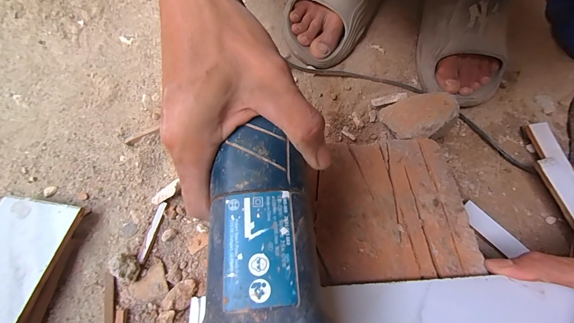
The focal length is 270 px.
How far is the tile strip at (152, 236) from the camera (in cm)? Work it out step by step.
Opposite edges: (165, 202), (139, 263)
True span ≈ 7.4 cm
Apparent span = √((165 - 139)² + (263 - 202)²) = 66 px
Distance from the camera = focal length · true span / apparent span = 270 · 7.4 / 66 = 30.3 cm
